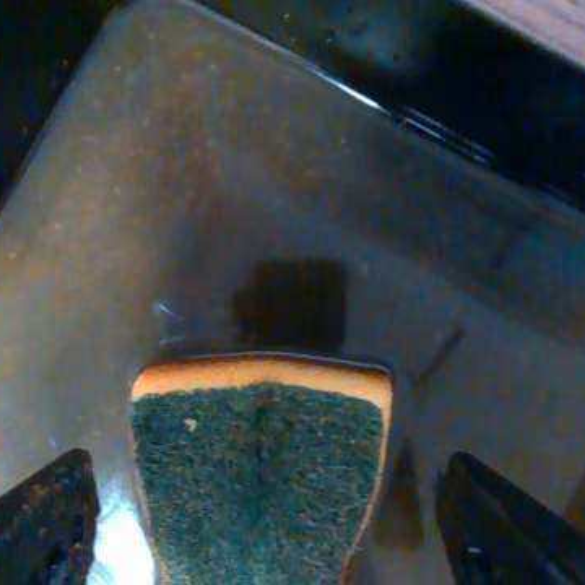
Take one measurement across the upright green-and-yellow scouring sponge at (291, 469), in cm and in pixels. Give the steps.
True size: about 4.8 cm
Edge pixels: (135, 469), (384, 469)
Apparent size = 384 - 135 = 249 px
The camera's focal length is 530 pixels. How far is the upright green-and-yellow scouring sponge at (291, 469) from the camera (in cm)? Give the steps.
Distance = focal length * true size / apparent size = 530 * 4.8 / 249 = 10.2 cm
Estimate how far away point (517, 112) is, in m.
0.11
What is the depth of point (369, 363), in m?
0.13
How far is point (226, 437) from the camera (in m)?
0.10
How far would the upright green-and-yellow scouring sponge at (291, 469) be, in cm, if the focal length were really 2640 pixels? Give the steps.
Distance = focal length * true size / apparent size = 2640 * 4.8 / 249 = 50.9 cm
